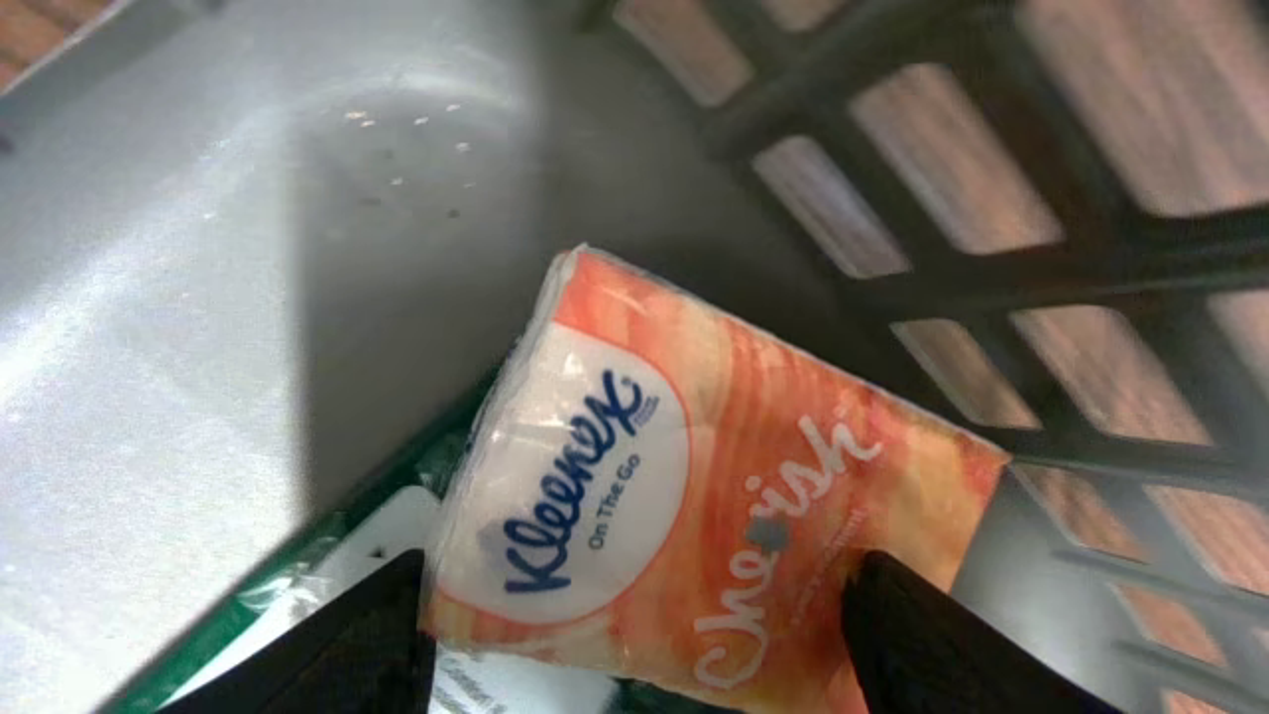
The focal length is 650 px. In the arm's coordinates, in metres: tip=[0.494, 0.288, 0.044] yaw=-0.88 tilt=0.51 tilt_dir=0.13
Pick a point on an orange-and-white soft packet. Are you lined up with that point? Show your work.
Orange-and-white soft packet: at (694, 467)
Where the gripper would land: (634, 586)
Gap right in the picture ≈ 0.005 m
Gap up in the picture ≈ 0.020 m
Picture right, in the arm's axes = (cos(yaw), sin(yaw)) = (cos(-0.88), sin(-0.88)) = (0.637, -0.771)
Picture up, in the arm's axes = (-sin(yaw), cos(yaw)) = (0.771, 0.637)
Move = gap right * picture right + gap up * picture up = 0.005 * (0.637, -0.771) + 0.020 * (0.771, 0.637) = (0.019, 0.009) m
New position = tip + move = (0.494, 0.288) + (0.019, 0.009) = (0.513, 0.297) m
Distance to move = sqrt(0.019^2 + 0.009^2) = 0.021 m
Lined up (within 0.02 m)? 0.021 >= 0.02, so no
